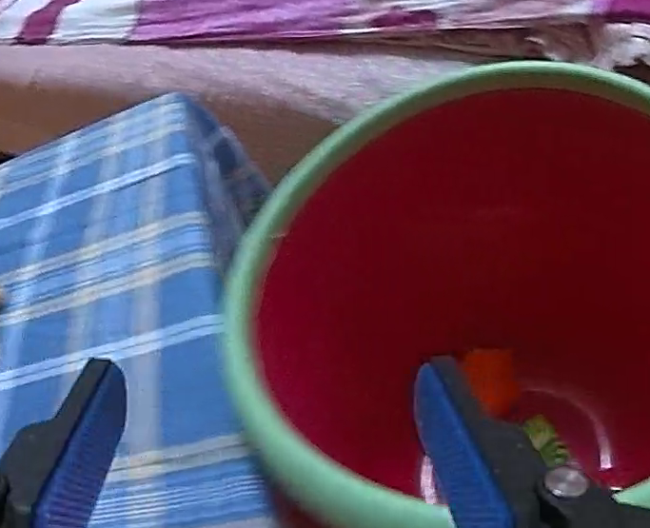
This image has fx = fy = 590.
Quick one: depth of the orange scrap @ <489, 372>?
about 420 millimetres

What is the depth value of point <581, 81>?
about 271 millimetres

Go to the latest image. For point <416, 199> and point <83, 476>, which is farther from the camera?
point <416, 199>

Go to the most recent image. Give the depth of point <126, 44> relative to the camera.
about 856 millimetres

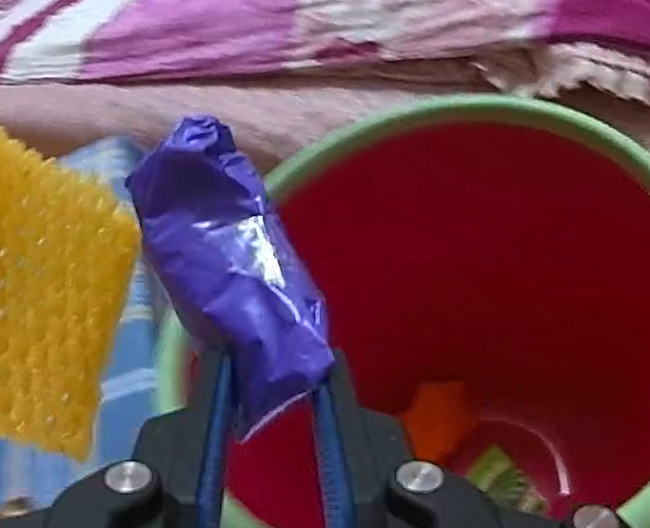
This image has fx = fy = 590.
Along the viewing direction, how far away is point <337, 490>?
about 88 millimetres

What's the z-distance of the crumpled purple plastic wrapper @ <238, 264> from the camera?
about 124 millimetres

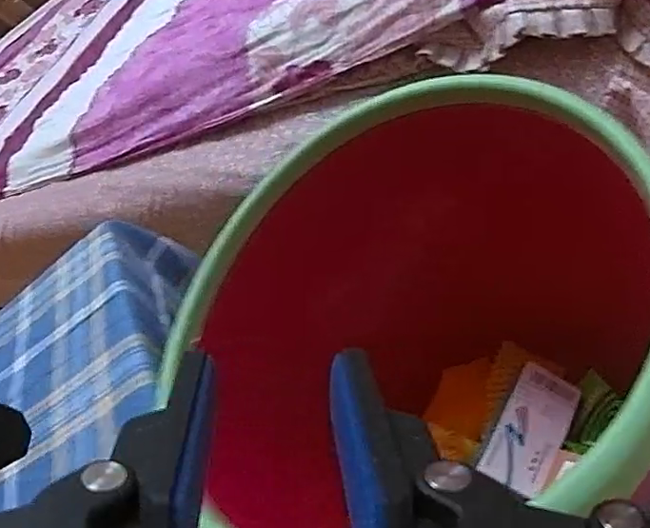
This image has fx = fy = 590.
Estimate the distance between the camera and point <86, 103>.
about 990 millimetres

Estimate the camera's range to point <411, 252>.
about 360 millimetres

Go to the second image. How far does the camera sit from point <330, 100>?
about 599 millimetres

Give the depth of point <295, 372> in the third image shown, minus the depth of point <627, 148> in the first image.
74 millimetres

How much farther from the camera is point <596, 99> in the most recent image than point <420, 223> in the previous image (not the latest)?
102 millimetres

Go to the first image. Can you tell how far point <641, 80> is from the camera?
about 428 millimetres

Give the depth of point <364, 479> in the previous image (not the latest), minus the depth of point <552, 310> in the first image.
-301 millimetres

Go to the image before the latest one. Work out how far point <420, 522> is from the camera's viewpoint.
about 76 millimetres

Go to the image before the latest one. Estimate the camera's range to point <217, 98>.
about 675 millimetres

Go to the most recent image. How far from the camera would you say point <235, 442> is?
about 284 millimetres

